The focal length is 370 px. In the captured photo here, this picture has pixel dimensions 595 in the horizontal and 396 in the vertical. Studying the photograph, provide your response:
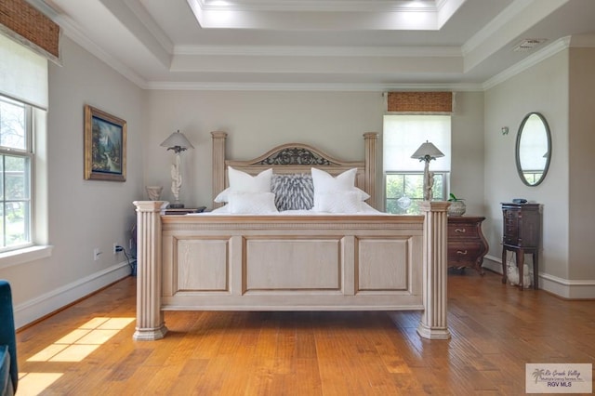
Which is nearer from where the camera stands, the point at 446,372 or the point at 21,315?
the point at 446,372

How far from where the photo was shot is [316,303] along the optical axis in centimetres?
270

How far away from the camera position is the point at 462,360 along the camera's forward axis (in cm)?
228

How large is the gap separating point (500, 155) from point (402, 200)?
138 centimetres

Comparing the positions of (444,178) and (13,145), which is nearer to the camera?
(13,145)

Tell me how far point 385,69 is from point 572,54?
6.18ft

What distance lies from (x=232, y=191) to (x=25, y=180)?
80.4 inches

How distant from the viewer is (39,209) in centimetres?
311

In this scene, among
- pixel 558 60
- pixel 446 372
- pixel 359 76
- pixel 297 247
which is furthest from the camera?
pixel 359 76

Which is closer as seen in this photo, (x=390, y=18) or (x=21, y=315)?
(x=21, y=315)

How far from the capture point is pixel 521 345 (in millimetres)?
2510

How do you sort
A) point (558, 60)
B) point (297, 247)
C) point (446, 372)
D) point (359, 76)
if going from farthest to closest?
point (359, 76), point (558, 60), point (297, 247), point (446, 372)

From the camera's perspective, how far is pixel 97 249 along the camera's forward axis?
13.0 feet

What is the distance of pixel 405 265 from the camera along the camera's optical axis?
8.89ft

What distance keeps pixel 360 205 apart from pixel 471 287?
1516mm

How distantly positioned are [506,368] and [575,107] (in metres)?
2.87

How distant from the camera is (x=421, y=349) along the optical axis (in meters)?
2.46

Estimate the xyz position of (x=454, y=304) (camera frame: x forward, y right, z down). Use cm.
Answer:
(348, 146, 99)

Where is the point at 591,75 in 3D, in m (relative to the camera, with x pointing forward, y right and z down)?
(3.69, 2.90, -1.20)

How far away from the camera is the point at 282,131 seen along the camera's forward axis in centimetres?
518

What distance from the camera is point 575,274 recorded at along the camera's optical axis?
3674mm

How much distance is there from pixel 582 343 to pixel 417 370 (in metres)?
1.31

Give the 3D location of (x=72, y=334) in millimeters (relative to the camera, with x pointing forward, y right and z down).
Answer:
(2719, -1630, 989)
